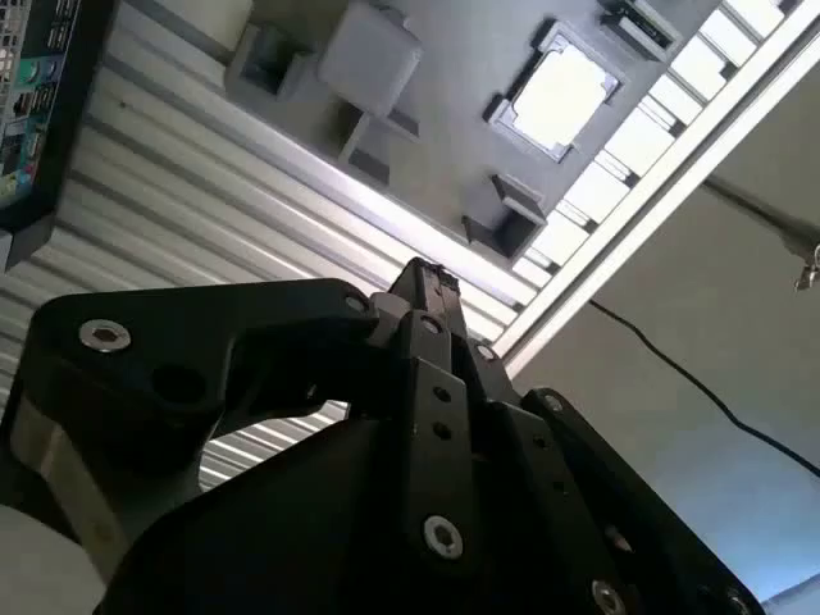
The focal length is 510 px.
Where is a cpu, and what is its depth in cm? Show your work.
Position in the image: (560, 98)
Edges: (528, 79), (587, 121)
Apparent size = sqrt((587 - 528)**2 + (121 - 79)**2) = 72 px
Actual size ~ 4.4 cm
Distance from the camera = focal length * actual size / apparent size = 510 * 4.4 / 72 = 31.2 cm
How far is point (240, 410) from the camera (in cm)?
9.4
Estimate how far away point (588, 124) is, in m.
0.310
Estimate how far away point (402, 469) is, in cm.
7.1
